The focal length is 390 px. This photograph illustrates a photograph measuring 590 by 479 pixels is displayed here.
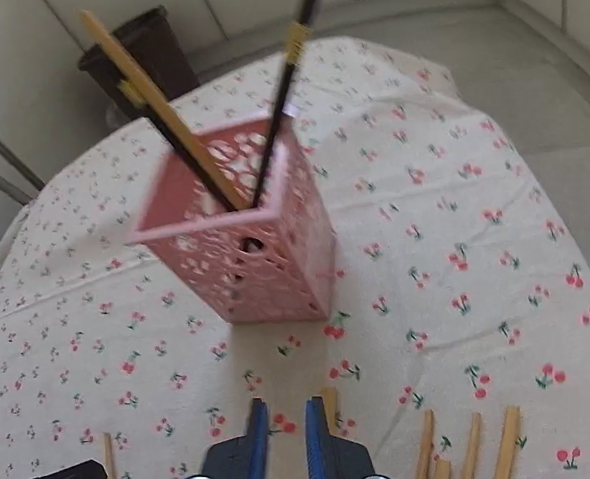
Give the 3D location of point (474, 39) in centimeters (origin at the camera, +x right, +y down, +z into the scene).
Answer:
(45.6, -54.4, 85.4)

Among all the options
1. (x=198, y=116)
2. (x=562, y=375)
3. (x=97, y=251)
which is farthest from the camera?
(x=198, y=116)

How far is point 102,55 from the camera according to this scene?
2.464ft

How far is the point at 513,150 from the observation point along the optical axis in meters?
0.269

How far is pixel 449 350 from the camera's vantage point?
193 mm

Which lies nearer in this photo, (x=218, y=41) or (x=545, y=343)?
(x=545, y=343)

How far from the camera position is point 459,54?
32.35 inches

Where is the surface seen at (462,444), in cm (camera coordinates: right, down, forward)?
(8.4, 9.7, 16.1)

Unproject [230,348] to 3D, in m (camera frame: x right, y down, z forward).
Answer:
(-0.041, 0.068, 0.237)

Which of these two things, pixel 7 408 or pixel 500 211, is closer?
pixel 500 211

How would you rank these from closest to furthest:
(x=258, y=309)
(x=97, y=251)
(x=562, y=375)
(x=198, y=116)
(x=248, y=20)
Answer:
(x=562, y=375) < (x=258, y=309) < (x=97, y=251) < (x=198, y=116) < (x=248, y=20)

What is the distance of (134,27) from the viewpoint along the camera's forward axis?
0.913 m

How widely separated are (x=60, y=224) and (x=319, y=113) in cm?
31.4

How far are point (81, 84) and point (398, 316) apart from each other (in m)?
1.108

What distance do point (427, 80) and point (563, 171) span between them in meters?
0.336

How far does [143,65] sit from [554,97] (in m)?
0.896

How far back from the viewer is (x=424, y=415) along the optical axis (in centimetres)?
17.7

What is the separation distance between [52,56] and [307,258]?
1.060 m

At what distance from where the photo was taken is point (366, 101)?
33.3 centimetres

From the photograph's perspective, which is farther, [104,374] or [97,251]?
[97,251]

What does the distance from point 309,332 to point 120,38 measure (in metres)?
1.034

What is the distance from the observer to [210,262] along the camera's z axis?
189mm

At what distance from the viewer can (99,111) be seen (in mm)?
1002
